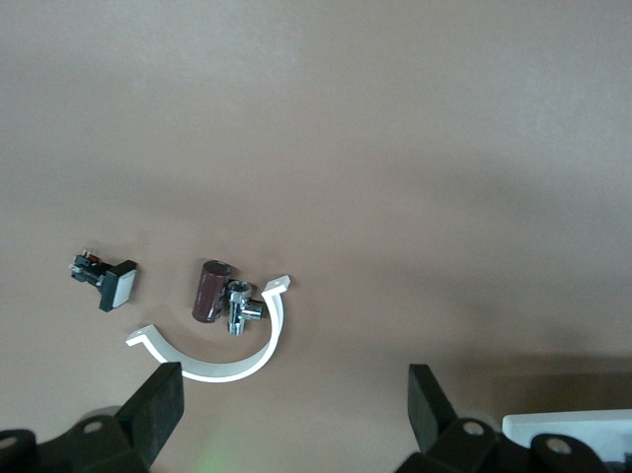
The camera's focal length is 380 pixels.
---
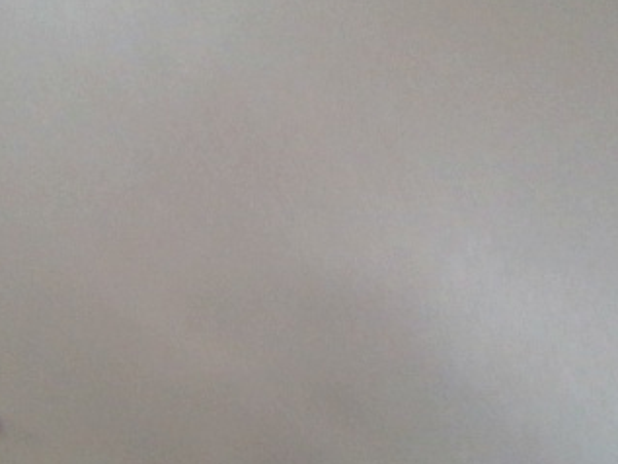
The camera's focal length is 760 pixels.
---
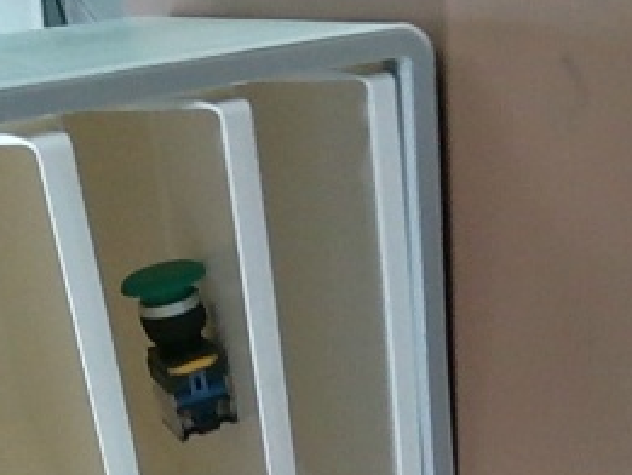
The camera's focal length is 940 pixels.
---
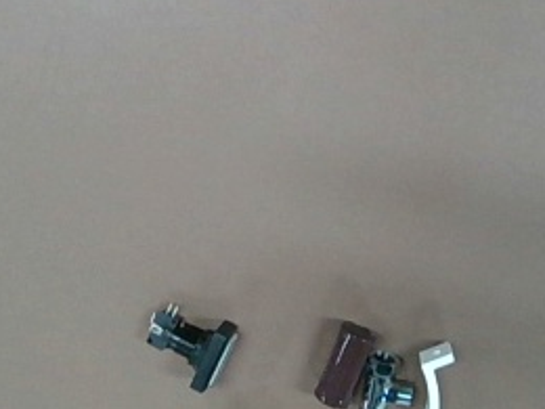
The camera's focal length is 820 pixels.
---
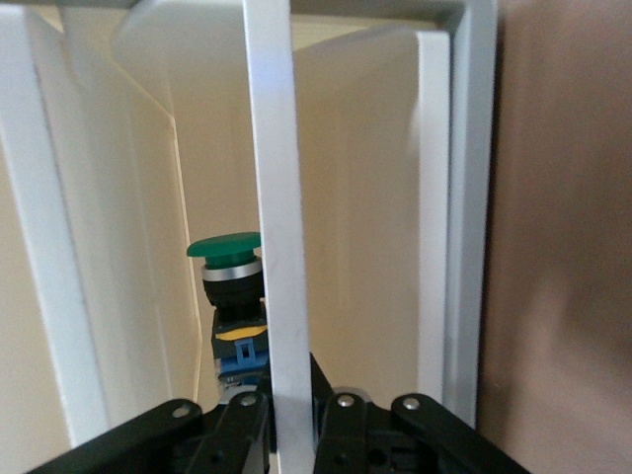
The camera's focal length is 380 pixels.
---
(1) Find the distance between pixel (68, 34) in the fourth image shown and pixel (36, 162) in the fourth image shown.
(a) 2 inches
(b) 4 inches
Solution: (b) 4 inches
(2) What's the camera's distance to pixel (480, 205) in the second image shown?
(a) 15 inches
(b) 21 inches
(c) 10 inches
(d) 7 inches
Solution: (b) 21 inches
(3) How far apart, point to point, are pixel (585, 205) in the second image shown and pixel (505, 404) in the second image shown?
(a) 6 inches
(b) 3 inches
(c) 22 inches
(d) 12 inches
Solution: (a) 6 inches
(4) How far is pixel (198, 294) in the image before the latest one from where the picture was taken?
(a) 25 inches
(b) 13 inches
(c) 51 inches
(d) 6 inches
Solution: (a) 25 inches
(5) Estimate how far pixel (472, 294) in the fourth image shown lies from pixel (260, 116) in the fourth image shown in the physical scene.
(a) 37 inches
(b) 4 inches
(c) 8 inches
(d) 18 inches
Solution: (c) 8 inches
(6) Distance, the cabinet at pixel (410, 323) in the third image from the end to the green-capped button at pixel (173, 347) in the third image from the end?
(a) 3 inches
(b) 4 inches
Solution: (b) 4 inches
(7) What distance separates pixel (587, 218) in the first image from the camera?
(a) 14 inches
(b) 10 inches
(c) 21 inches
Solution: (a) 14 inches
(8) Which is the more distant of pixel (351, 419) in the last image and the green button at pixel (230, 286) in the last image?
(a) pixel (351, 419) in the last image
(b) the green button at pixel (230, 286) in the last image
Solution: (b) the green button at pixel (230, 286) in the last image
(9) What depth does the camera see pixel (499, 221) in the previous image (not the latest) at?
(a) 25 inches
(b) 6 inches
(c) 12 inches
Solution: (a) 25 inches
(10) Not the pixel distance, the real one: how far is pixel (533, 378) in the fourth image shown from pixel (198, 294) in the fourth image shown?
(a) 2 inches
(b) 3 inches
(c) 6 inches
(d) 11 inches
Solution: (d) 11 inches
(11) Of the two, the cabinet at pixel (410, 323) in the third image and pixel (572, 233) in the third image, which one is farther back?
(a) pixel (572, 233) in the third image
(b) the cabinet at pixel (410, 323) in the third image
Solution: (b) the cabinet at pixel (410, 323) in the third image
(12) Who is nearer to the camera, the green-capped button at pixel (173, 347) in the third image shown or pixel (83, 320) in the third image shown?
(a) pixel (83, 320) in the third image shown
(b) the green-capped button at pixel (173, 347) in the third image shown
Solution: (a) pixel (83, 320) in the third image shown
